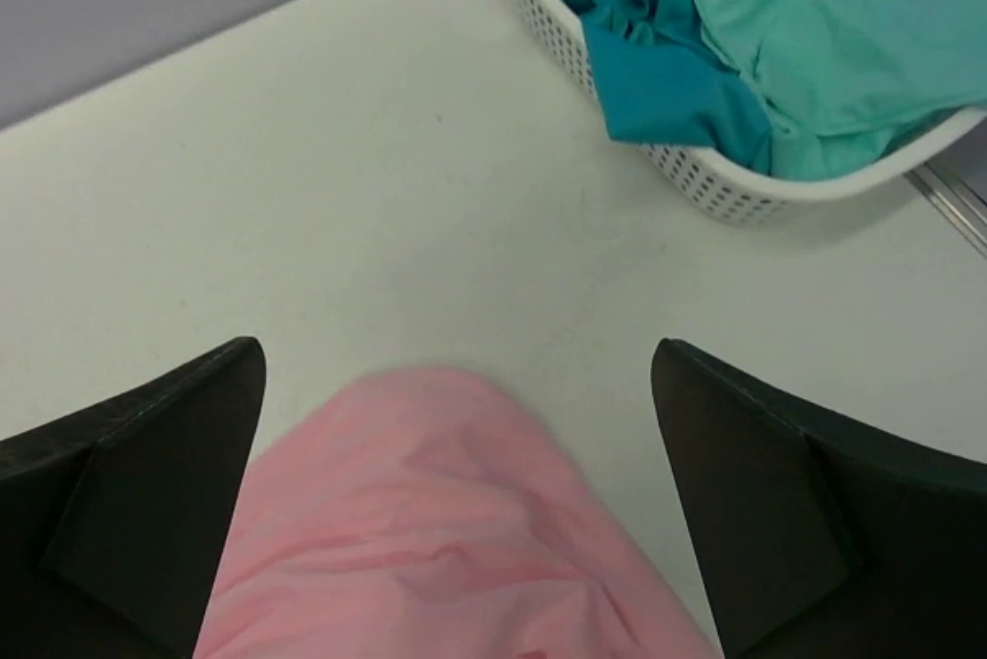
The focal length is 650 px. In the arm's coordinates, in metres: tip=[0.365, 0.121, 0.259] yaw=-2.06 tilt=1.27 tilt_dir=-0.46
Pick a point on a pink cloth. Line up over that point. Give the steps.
Pink cloth: at (447, 529)
Going straight down, the gripper lands at: (493, 462)
Error right in the image: about -0.028 m
Error up in the image: about -0.037 m
Image right, in the arm's axes = (cos(yaw), sin(yaw)) = (cos(-2.06), sin(-2.06)) = (-0.470, -0.883)
Image up, in the arm's axes = (-sin(yaw), cos(yaw)) = (0.883, -0.470)
Move = error right * image right + error up * image up = -0.028 * (-0.470, -0.883) + (-0.037) * (0.883, -0.470) = (-0.020, 0.042) m
Target = tip + move = (0.365, 0.121) + (-0.020, 0.042) = (0.345, 0.163) m
Distance to move = sqrt((-0.020)^2 + 0.042^2) = 0.047 m
Lined up before the move (within 0.02 m)? 0.047 >= 0.02, so no
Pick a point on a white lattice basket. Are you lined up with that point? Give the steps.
White lattice basket: at (725, 184)
Going straight down, the gripper lands at: (493, 462)
Error right in the image: about 0.143 m
Error up in the image: about 0.152 m
Image right, in the arm's axes = (cos(yaw), sin(yaw)) = (cos(-2.06), sin(-2.06)) = (-0.470, -0.883)
Image up, in the arm's axes = (-sin(yaw), cos(yaw)) = (0.883, -0.470)
Move = error right * image right + error up * image up = 0.143 * (-0.470, -0.883) + 0.152 * (0.883, -0.470) = (0.067, -0.198) m
Target = tip + move = (0.365, 0.121) + (0.067, -0.198) = (0.432, -0.077) m
Distance to move = sqrt(0.067^2 + (-0.198)^2) = 0.209 m
Lined up (within 0.02 m)? 0.209 >= 0.02, so no
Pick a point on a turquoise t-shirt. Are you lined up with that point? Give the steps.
Turquoise t-shirt: at (840, 35)
Going straight down, the gripper lands at: (493, 462)
Error right in the image: about 0.228 m
Error up in the image: about 0.251 m
Image right, in the arm's axes = (cos(yaw), sin(yaw)) = (cos(-2.06), sin(-2.06)) = (-0.470, -0.883)
Image up, in the arm's axes = (-sin(yaw), cos(yaw)) = (0.883, -0.470)
Move = error right * image right + error up * image up = 0.228 * (-0.470, -0.883) + 0.251 * (0.883, -0.470) = (0.114, -0.319) m
Target = tip + move = (0.365, 0.121) + (0.114, -0.319) = (0.479, -0.198) m
Distance to move = sqrt(0.114^2 + (-0.319)^2) = 0.339 m
Lined up (within 0.02 m)? 0.339 >= 0.02, so no
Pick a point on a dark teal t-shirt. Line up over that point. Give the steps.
Dark teal t-shirt: at (659, 53)
Going straight down, the gripper lands at: (493, 462)
Error right in the image: about 0.105 m
Error up in the image: about 0.221 m
Image right, in the arm's axes = (cos(yaw), sin(yaw)) = (cos(-2.06), sin(-2.06)) = (-0.470, -0.883)
Image up, in the arm's axes = (-sin(yaw), cos(yaw)) = (0.883, -0.470)
Move = error right * image right + error up * image up = 0.105 * (-0.470, -0.883) + 0.221 * (0.883, -0.470) = (0.146, -0.197) m
Target = tip + move = (0.365, 0.121) + (0.146, -0.197) = (0.511, -0.076) m
Distance to move = sqrt(0.146^2 + (-0.197)^2) = 0.245 m
Lined up before the move (within 0.02 m)? 0.245 >= 0.02, so no
